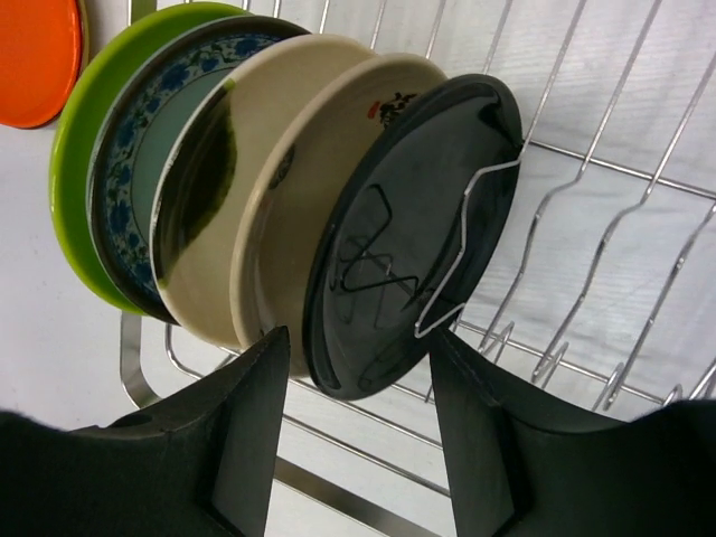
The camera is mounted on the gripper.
Question: Compute the depth of pixel (213,476) in camera coordinates. Give it in inches.
Answer: 2.9

Question: is pixel (88,48) nearer to camera compared to pixel (382,274)
Answer: no

Question: Which is nearer to us in this shot, pixel (50,346) or pixel (310,152)?
Answer: pixel (310,152)

Question: Tell me how far into the scene pixel (368,445) sits, measured from the camera. Give it in inches.
Answer: 13.5

Question: Give me the depth of pixel (50,250). Give it in inches.
Answer: 15.3

